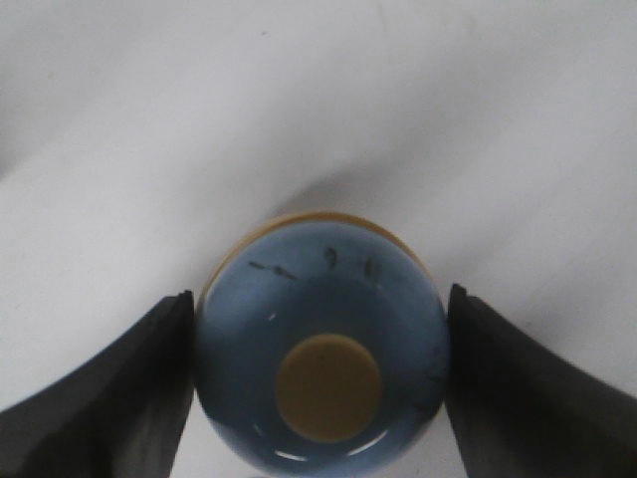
Work out how far the spot at pixel column 521, row 131 is from the camera's viewpoint. (in millimetres) Digits only. 188
The spot at pixel column 46, row 85 is how far from the camera? (in millimetres) Digits only. 180
How far apart, point to point, are the spot at pixel column 521, row 131 and the spot at pixel column 222, row 36? (in millimetres) Digits only. 119
Can you measure the spot at pixel column 325, row 373 to the spot at pixel column 46, row 85? (in millimetres) Digits only. 156
Looking at this photo, what's the depth of the spot at pixel column 325, row 373? (in millimetres) Digits only. 91
